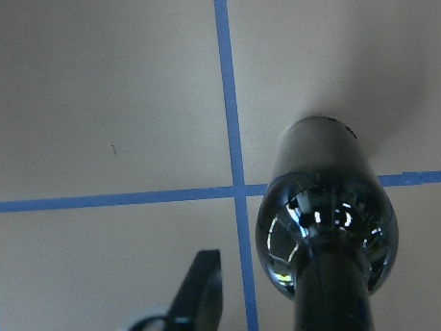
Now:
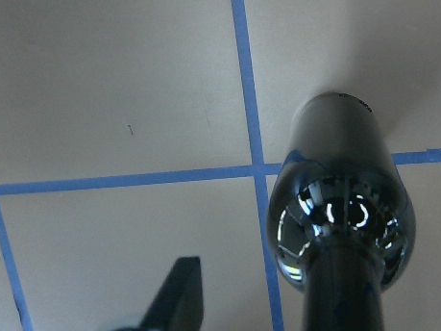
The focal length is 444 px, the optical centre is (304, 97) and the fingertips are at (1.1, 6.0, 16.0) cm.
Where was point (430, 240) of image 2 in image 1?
[409, 260]
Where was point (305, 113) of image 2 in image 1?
[288, 134]
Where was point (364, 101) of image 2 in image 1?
[346, 125]
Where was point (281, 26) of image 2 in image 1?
[265, 52]
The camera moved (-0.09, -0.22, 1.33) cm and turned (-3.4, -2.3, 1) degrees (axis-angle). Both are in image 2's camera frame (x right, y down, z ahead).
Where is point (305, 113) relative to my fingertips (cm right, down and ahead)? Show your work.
Match in image 1: (288, 134)
Lens distortion: small
Without the rotation = (288, 134) rotated by (3.4, 2.3, -1) degrees = (306, 108)
Shift in y = 108 - 113 = -5 px, too small to triangulate
Depth by eye ≈ 34.2 cm
Right of the camera = (x - centre x) · depth / focal length = (305 - 304) · 34.2 / 444 = 0.1 cm
Down from the camera = (y - centre y) · depth / focal length = (113 - 97) · 34.2 / 444 = 1.2 cm
From the fingertips = (right, down, depth) - fingertips = (0.1, 1.2, 34.2) - (1.1, 6.0, 16.0) = (-1.0, -4.8, 18.2) cm
Between the fingers? no
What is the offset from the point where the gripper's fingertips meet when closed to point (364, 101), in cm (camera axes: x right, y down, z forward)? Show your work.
Match in image 1: (346, 125)
Lens distortion: small
Without the rotation = (346, 125) rotated by (3.4, 2.3, -1) degrees = (364, 98)
Shift in y = 98 - 101 = -3 px, too small to triangulate
Depth by eye ≈ 35.1 cm
Right of the camera = (x - centre x) · depth / focal length = (364 - 304) · 35.1 / 444 = 4.7 cm
Down from the camera = (y - centre y) · depth / focal length = (101 - 97) · 35.1 / 444 = 0.3 cm
From the fingertips = (right, down, depth) - fingertips = (4.7, 0.3, 35.1) - (1.1, 6.0, 16.0) = (3.6, -5.7, 19.1) cm
Between the fingers? no
